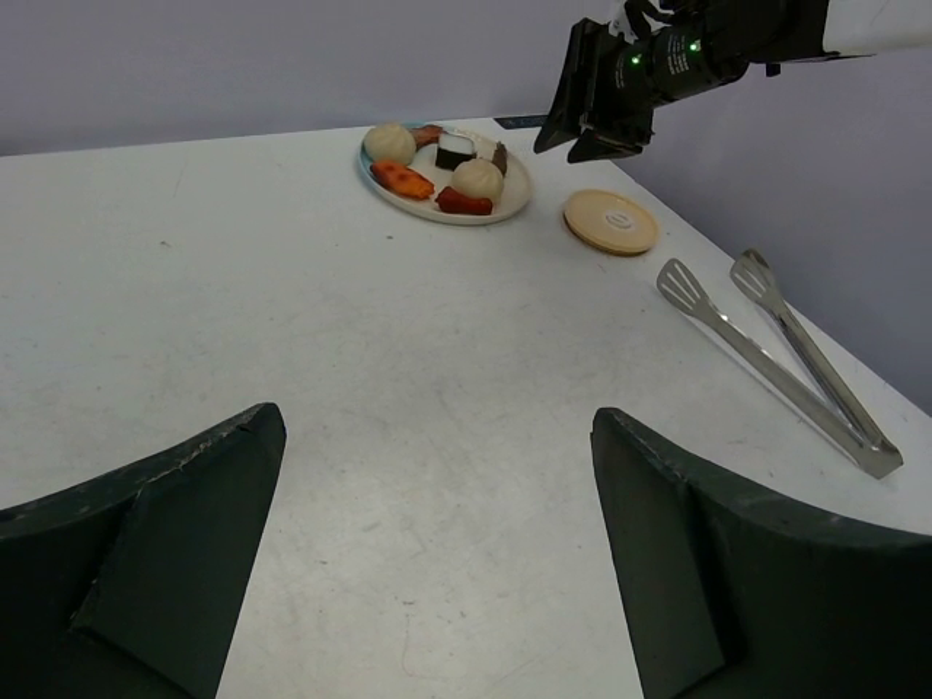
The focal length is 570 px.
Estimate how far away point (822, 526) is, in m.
0.07
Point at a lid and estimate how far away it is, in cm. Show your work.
Position in the image: (603, 219)
Edge pixels: (567, 201), (652, 244)
Span in pixels = √((652 - 567)² + (244 - 201)²) = 95 px
Real span ≈ 11.0 cm
Distance = focal length × real span / span in pixels = 570 × 11.0 / 95 = 66.0 cm
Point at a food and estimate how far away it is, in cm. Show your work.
Position in the image: (389, 174)
Edge pixels: (370, 166), (431, 193)
Span in pixels = √((431 - 370)² + (193 - 166)²) = 67 px
Real span ≈ 7.4 cm
Distance = focal length × real span / span in pixels = 570 × 7.4 / 67 = 63.0 cm
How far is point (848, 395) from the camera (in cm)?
53.2
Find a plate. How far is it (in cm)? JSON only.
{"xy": [519, 188], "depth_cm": 68.4}
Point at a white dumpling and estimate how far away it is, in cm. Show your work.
Position in the image: (389, 141)
Edge pixels: (364, 138), (416, 147)
Span in pixels = √((416 - 364)² + (147 - 138)²) = 53 px
Real span ≈ 5.9 cm
Distance = focal length × real span / span in pixels = 570 × 5.9 / 53 = 63.5 cm
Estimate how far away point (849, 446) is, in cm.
50.2
